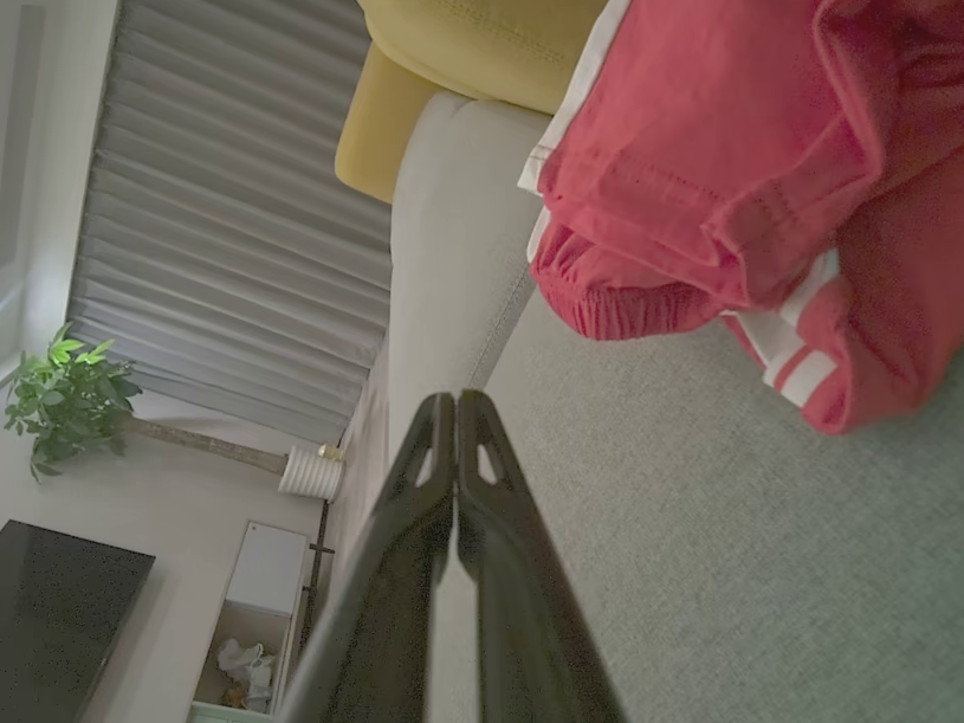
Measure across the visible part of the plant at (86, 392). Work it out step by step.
True size: about 71.7 cm
Edge pixels: (17, 434), (130, 367)
Apparent size = sqrt((130 - 17)^2 + (434 - 367)^2) = 131 px
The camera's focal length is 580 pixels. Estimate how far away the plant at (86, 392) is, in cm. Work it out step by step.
Depth = focal length * true size / apparent size = 580 * 71.7 / 131 = 317.5 cm
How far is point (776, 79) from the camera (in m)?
0.144
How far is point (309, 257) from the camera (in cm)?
394.1
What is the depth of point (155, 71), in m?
3.403
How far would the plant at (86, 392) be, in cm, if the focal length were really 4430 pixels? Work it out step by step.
Depth = focal length * true size / apparent size = 4430 * 71.7 / 131 = 2424.7 cm
